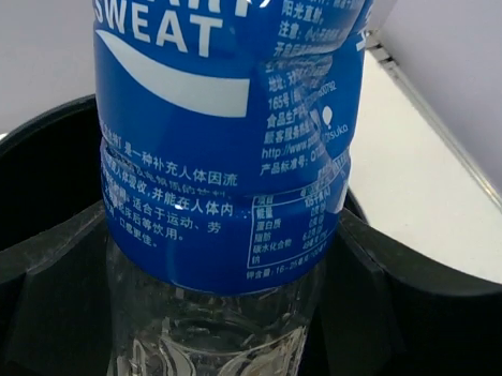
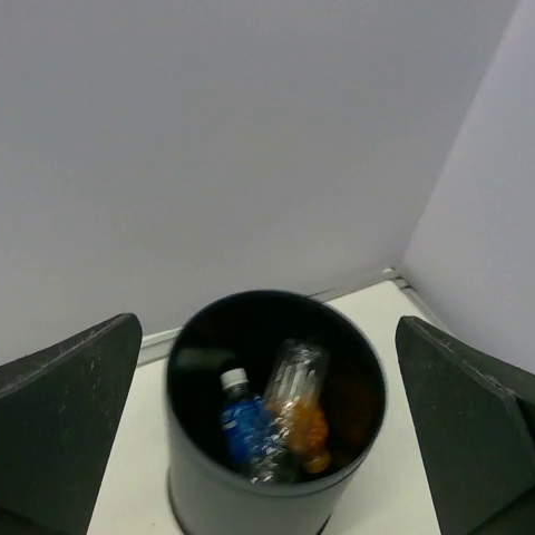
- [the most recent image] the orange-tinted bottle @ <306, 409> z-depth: 0.53 meters.
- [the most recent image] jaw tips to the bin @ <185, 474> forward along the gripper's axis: 0.03 meters.
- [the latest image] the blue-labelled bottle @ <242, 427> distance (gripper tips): 0.42 meters.
